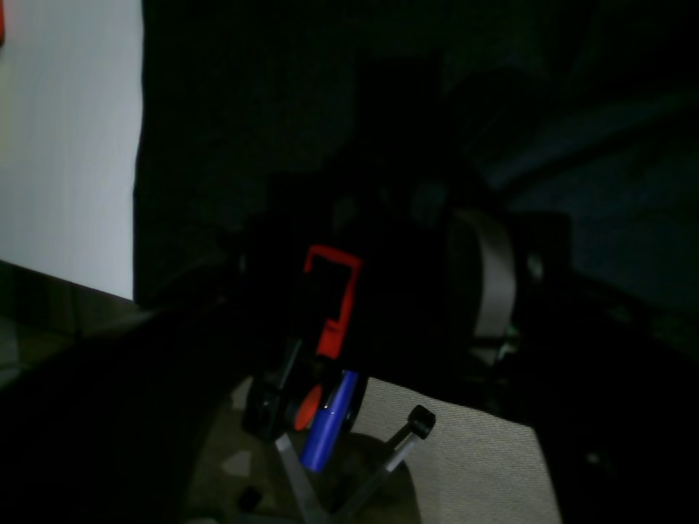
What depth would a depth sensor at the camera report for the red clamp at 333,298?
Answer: 20.1 centimeters
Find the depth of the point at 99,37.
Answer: 27.5 centimeters
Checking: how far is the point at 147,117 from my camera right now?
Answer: 26.1 centimeters
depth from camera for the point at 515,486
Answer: 90.8 centimeters
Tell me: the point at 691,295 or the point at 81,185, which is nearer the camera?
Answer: the point at 691,295
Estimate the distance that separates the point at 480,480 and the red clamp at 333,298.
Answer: 97.1 centimeters
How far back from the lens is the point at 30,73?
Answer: 31.7 centimeters
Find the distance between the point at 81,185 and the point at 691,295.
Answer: 36.9 centimeters
